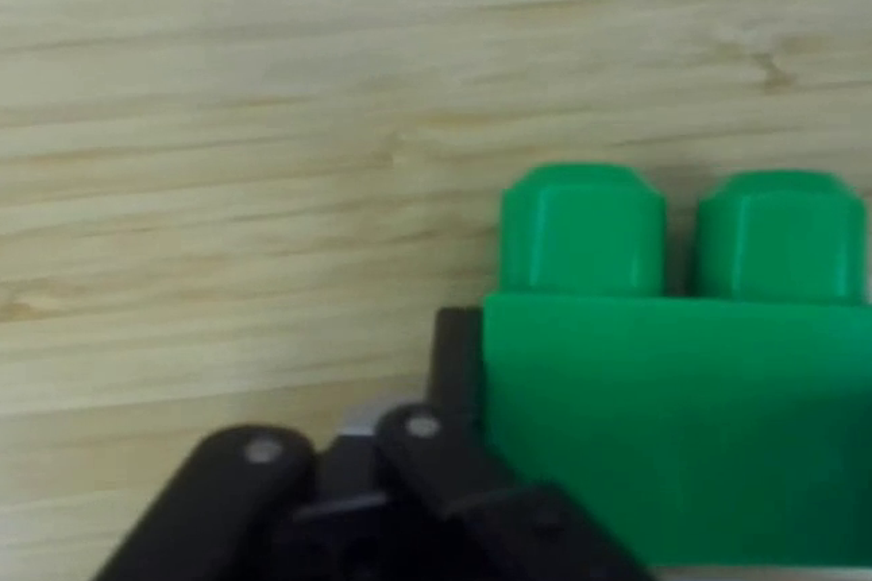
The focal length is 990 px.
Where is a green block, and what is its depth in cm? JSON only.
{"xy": [712, 413], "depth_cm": 14.1}
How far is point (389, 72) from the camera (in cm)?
17.3
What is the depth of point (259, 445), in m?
0.113
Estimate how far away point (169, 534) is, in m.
0.098
